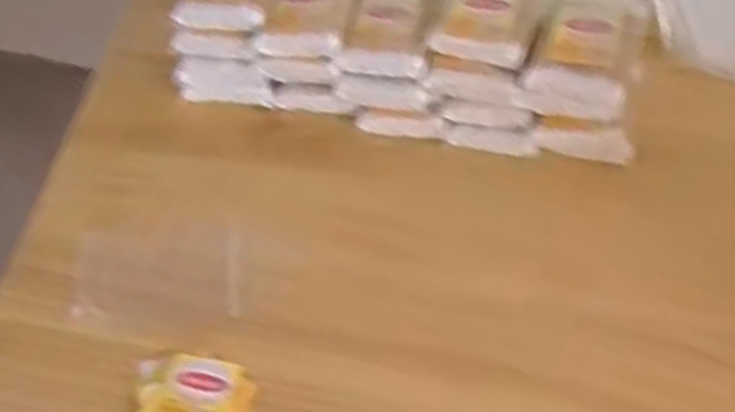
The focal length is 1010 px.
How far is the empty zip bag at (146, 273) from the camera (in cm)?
60.1
